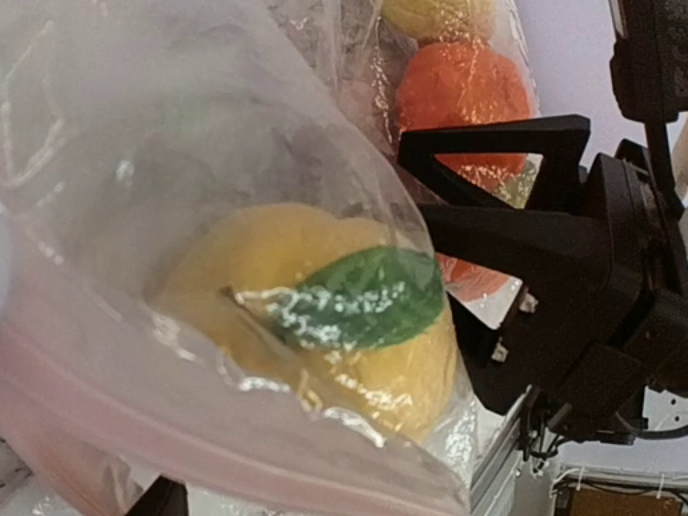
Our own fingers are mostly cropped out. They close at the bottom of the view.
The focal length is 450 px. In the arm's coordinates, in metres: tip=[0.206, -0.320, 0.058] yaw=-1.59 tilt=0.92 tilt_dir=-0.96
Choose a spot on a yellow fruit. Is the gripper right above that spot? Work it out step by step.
Yellow fruit: pixel (266, 248)
Where the gripper would land: (249, 479)
Offset right in the image ≈ 0.004 m
Offset up in the image ≈ 0.056 m
Image right, in the arm's axes = (cos(yaw), sin(yaw)) = (cos(-1.59), sin(-1.59)) = (-0.019, -1.000)
Image up, in the arm's axes = (-sin(yaw), cos(yaw)) = (1.000, -0.019)
Move = offset right * image right + offset up * image up = 0.004 * (-0.019, -1.000) + 0.056 * (1.000, -0.019) = (0.056, -0.005) m
Goal = tip + move = (0.206, -0.320) + (0.056, -0.005) = (0.262, -0.325) m
Distance to move = sqrt(0.056^2 + (-0.005)^2) = 0.056 m
Lined up (within 0.02 m)? 0.056 >= 0.02, so no
